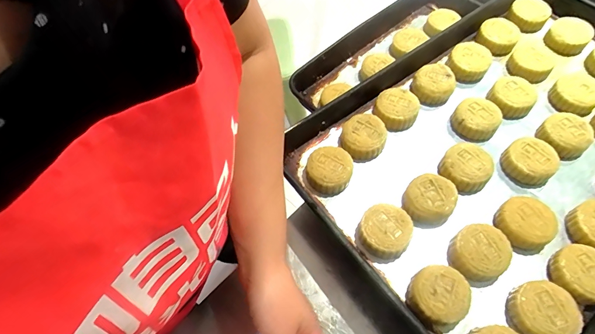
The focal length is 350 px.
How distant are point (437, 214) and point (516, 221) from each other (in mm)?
92

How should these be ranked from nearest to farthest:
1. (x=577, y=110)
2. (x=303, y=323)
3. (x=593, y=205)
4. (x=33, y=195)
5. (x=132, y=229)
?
(x=33, y=195) < (x=132, y=229) < (x=303, y=323) < (x=593, y=205) < (x=577, y=110)

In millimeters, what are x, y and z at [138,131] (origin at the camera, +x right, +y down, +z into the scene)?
(-74, -16, 161)

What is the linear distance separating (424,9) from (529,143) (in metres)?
0.38

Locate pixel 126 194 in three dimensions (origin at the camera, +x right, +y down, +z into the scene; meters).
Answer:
(-0.085, 0.013, 0.173)

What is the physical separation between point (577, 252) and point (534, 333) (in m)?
0.11

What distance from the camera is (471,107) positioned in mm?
500

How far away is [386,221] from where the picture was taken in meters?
0.42

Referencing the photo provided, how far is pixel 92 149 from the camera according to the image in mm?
150

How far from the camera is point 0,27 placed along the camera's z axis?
139 mm

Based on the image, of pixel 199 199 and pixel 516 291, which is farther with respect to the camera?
pixel 516 291

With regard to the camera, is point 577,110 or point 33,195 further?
point 577,110

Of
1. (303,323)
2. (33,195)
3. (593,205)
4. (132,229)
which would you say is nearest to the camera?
(33,195)

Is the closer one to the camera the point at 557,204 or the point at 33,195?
the point at 33,195

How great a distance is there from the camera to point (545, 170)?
0.45m

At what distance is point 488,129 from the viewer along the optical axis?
490mm

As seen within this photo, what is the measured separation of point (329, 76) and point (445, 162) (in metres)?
0.26

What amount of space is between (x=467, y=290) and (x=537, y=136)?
0.27 metres

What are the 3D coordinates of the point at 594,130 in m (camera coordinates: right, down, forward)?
(0.419, -0.052, 0.492)

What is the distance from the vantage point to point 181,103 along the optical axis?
0.16 meters

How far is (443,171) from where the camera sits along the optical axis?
1.522 ft

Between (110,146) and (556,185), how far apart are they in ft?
1.74

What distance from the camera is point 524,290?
37.6cm
